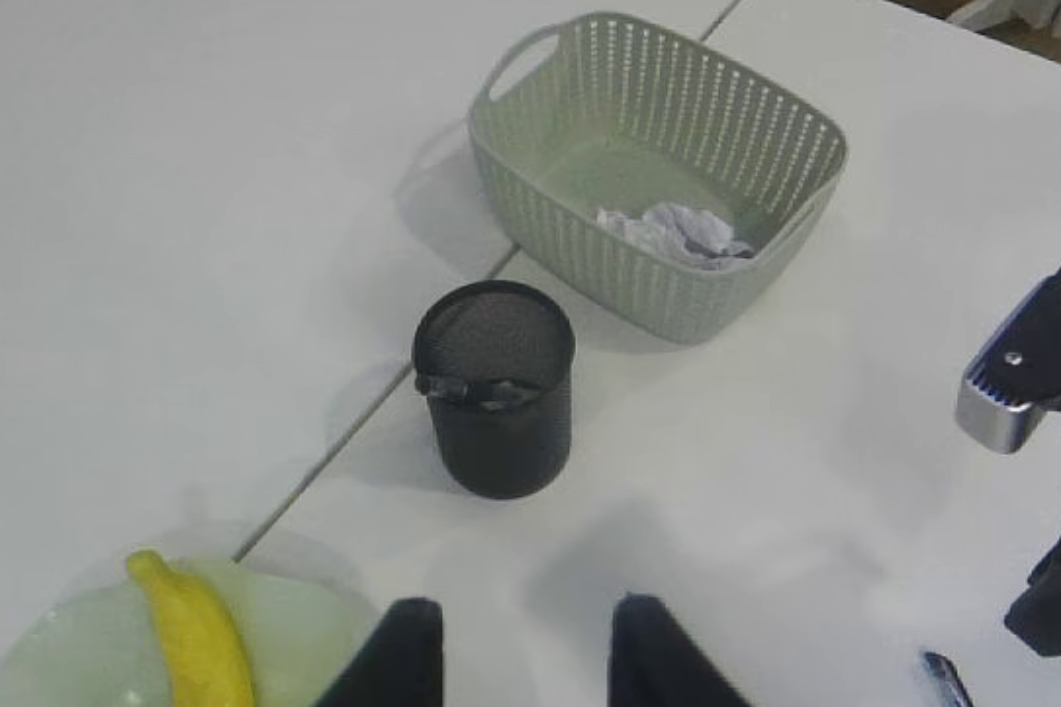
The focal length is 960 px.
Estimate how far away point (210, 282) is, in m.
0.655
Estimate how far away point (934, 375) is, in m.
0.589
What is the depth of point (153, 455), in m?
0.591
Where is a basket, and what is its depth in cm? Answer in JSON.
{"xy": [664, 171], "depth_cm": 67.8}
